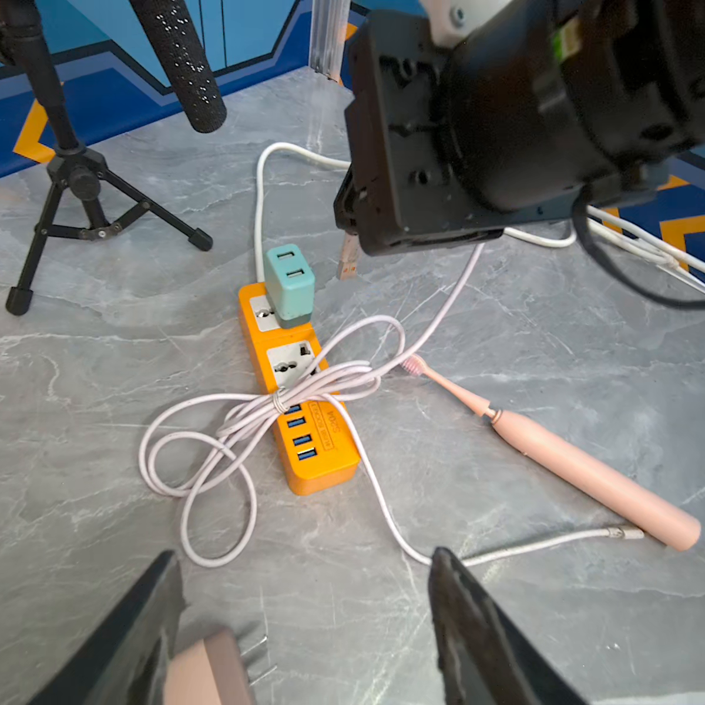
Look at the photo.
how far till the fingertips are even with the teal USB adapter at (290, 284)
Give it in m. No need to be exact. 0.20 m
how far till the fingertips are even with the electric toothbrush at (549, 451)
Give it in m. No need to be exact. 0.16 m
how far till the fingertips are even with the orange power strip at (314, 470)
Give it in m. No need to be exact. 0.13 m
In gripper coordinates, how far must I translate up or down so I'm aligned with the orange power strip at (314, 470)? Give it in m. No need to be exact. Down 0.09 m
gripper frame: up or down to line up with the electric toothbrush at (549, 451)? Down
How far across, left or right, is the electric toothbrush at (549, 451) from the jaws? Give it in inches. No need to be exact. Right 7 in
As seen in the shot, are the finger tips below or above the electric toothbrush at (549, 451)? Below
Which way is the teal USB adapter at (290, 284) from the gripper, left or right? Left
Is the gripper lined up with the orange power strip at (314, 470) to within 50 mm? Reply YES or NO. NO
